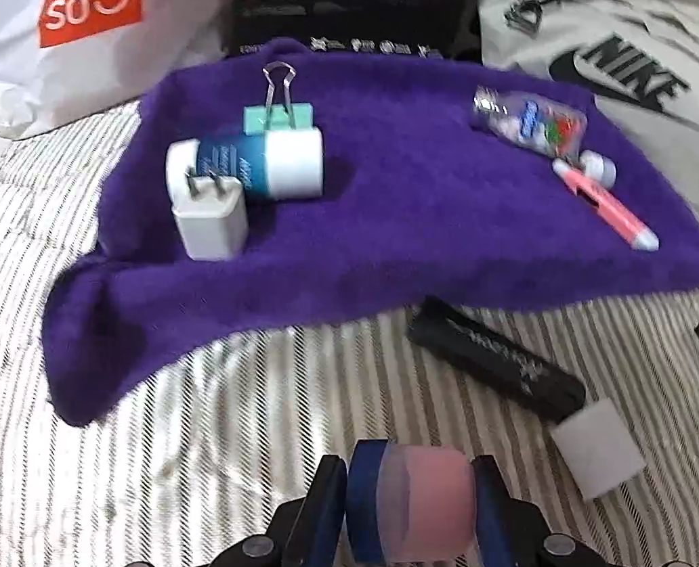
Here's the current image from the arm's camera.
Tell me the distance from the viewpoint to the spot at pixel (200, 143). 18.8 centimeters from the camera.
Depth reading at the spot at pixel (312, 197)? Maybe 21.2 centimeters.
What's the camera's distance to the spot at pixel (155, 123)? Somewhere near 21.8 centimeters.
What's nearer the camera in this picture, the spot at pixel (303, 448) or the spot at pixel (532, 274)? That's the spot at pixel (303, 448).
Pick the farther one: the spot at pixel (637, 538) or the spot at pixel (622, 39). My answer is the spot at pixel (622, 39).
